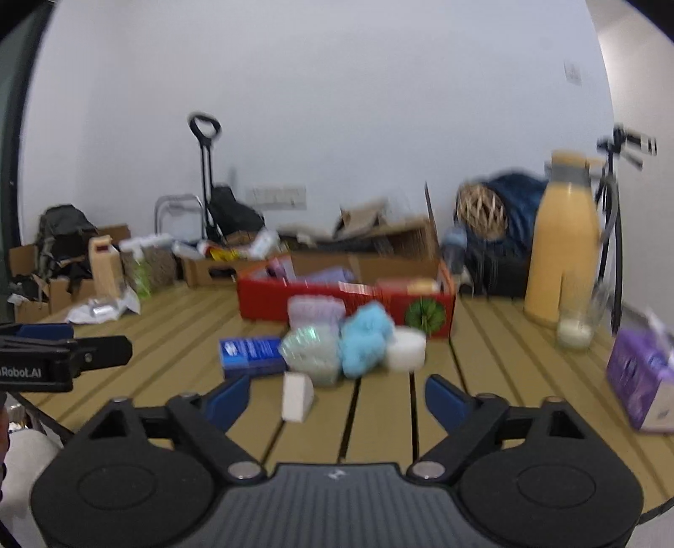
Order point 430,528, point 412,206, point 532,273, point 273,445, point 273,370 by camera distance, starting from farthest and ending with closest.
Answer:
point 412,206
point 532,273
point 273,370
point 273,445
point 430,528

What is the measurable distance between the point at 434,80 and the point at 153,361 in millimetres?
1243

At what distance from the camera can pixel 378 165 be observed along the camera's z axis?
3.536ft

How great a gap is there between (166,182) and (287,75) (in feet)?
2.37

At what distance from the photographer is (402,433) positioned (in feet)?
0.83

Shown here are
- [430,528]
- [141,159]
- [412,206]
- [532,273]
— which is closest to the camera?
[430,528]

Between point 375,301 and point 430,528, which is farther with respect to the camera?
point 375,301

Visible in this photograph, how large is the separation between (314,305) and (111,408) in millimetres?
314

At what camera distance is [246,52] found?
0.98m

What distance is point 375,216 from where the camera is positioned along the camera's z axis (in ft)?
2.79

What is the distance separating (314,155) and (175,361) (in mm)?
991

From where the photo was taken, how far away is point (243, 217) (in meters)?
1.01

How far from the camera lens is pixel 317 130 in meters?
1.07

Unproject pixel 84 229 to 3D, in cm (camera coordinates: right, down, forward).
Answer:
(-127.8, -37.9, 116.2)

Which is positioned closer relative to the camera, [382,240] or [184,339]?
[184,339]

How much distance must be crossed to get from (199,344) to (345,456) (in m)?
0.27

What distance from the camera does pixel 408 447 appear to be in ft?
0.77

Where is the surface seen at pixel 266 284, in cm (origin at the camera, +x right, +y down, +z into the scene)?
(-10.7, -3.0, 45.8)

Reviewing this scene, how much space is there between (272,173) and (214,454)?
49.07 inches

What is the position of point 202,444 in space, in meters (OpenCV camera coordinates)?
(-0.032, 0.033, 0.064)

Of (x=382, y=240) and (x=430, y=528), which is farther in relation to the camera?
(x=382, y=240)

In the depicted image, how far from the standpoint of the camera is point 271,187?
117.1cm

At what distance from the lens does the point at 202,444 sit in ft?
0.21
